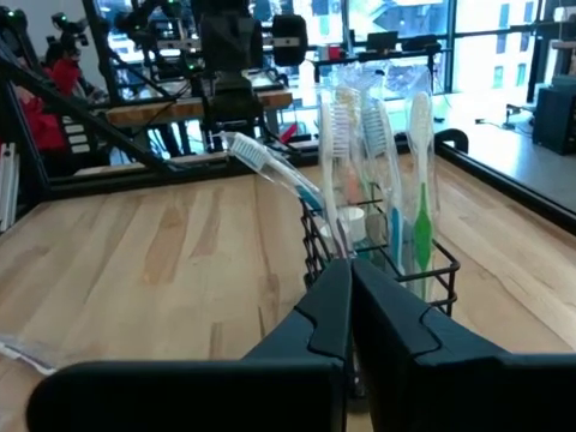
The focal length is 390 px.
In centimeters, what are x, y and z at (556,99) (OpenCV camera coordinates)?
(206.6, -90.2, 281.5)

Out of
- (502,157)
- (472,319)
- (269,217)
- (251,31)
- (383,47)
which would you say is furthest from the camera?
(383,47)

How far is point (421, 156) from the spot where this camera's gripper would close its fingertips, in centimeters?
14.8

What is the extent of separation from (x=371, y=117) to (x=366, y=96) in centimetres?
1.2

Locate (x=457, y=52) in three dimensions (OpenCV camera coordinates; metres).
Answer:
(1.978, -1.909, 4.354)

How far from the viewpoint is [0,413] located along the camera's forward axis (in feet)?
0.993

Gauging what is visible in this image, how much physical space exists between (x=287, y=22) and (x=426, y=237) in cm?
36.9

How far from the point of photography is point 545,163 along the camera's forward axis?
2695 mm

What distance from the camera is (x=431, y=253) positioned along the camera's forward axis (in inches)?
9.80

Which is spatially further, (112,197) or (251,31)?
(112,197)

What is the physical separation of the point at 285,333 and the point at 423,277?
18.3cm

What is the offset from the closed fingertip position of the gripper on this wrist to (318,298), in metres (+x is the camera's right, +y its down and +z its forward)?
(-0.013, -0.001, -0.029)

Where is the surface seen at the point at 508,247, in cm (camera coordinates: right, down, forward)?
(24.5, 3.5, 41.4)

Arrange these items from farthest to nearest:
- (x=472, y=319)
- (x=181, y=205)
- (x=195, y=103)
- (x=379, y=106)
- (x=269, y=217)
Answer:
(x=195, y=103), (x=181, y=205), (x=269, y=217), (x=472, y=319), (x=379, y=106)

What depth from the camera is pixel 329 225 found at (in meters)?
0.233

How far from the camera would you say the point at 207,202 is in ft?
2.068

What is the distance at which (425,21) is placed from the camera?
426.8 cm

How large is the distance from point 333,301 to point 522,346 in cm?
29.1

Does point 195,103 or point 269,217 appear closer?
point 269,217

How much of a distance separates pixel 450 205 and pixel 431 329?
50.4 cm

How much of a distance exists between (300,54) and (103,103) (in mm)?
1563

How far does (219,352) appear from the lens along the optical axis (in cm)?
33.2

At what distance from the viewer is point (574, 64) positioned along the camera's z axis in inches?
123.62

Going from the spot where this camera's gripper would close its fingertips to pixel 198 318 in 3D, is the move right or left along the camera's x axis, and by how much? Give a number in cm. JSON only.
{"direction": "left", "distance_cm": 10.2}

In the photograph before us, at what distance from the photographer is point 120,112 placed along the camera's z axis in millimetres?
1674

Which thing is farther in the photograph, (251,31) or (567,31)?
(567,31)

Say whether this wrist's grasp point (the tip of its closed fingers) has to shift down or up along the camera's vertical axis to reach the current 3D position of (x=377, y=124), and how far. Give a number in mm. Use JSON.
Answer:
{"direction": "up", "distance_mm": 71}
